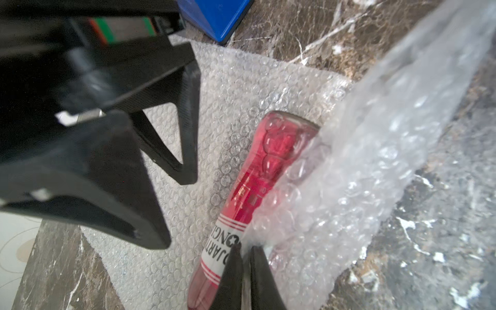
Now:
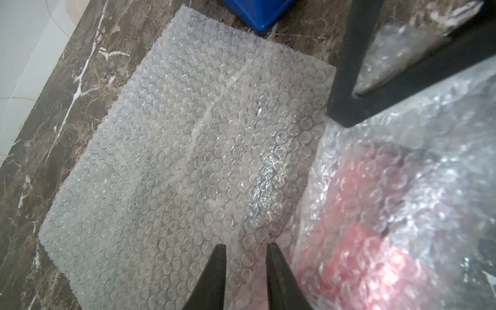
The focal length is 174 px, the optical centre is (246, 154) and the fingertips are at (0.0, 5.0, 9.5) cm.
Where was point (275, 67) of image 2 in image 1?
[231, 68]
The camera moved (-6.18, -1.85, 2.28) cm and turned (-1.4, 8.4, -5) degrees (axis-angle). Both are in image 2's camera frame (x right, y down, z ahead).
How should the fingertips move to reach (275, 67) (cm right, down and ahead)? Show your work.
Match in image 1: (231, 68)
Lens distortion: small
Corrected for the turn = (231, 68) rotated by (1.4, -8.4, 5) degrees = (213, 59)
Shift in x = 213 − 275 = -62 px
Pixels from centre = 213 − 246 = -33 px
Depth = (focal length × move right − pixels from centre × move ahead) ÷ shift = (174 × (-6.18) − (-33) × 2.28) ÷ (-62) = (-1075.32 − (-75.24)) ÷ (-62) = -1000.08 ÷ (-62) = 16.1 cm
Right of the camera ≈ 2.7 cm
Down from the camera ≈ -7.6 cm
Offset = (right, down, depth) − fingertips = (2.7, -7.6, 16.1) − (0.0, 5.0, 9.5) = (2.7, -12.6, 6.6) cm
Between the fingers? no
